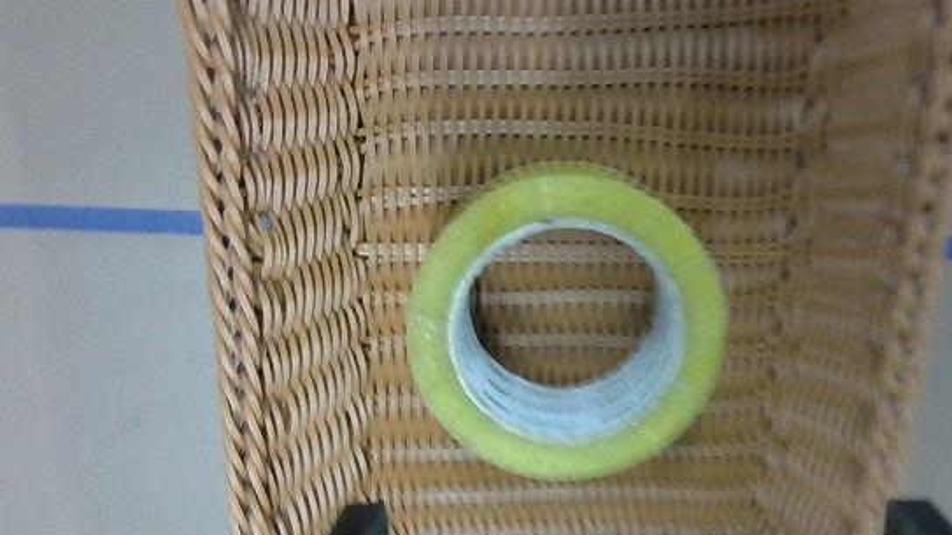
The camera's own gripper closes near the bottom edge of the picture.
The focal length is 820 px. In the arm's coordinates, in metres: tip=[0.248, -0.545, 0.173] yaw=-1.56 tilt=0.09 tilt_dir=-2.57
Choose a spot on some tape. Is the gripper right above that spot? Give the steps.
Tape: pixel (589, 428)
Spot straight below the gripper: (592, 293)
Offset right in the image ≈ -0.003 m
Offset up in the image ≈ -0.040 m
Image right, in the arm's axes = (cos(yaw), sin(yaw)) = (cos(-1.56), sin(-1.56)) = (0.011, -1.000)
Image up, in the arm's axes = (-sin(yaw), cos(yaw)) = (1.000, 0.011)
Move = offset right · image right + offset up · image up = -0.003 · (0.011, -1.000) + (-0.040) · (1.000, 0.011) = (-0.040, 0.003) m
Goal = tip + move = (0.248, -0.545) + (-0.040, 0.003) = (0.208, -0.542) m
Distance to move = √((-0.040)² + 0.003²) = 0.040 m
Lined up (within 0.02 m)? 0.040 ≥ 0.02, so no
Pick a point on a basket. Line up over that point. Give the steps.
Basket: pixel (765, 60)
Spot straight below the gripper: (592, 293)
Offset right in the image ≈ 0.066 m
Offset up in the image ≈ 0.088 m
Image right, in the arm's axes = (cos(yaw), sin(yaw)) = (cos(-1.56), sin(-1.56)) = (0.011, -1.000)
Image up, in the arm's axes = (-sin(yaw), cos(yaw)) = (1.000, 0.011)
Move = offset right · image right + offset up · image up = 0.066 · (0.011, -1.000) + 0.088 · (1.000, 0.011) = (0.089, -0.065) m
Goal = tip + move = (0.248, -0.545) + (0.089, -0.065) = (0.337, -0.610) m
Distance to move = √(0.089² + (-0.065)²) = 0.110 m
Already lined up (within 0.02 m)? 0.110 ≥ 0.02, so no
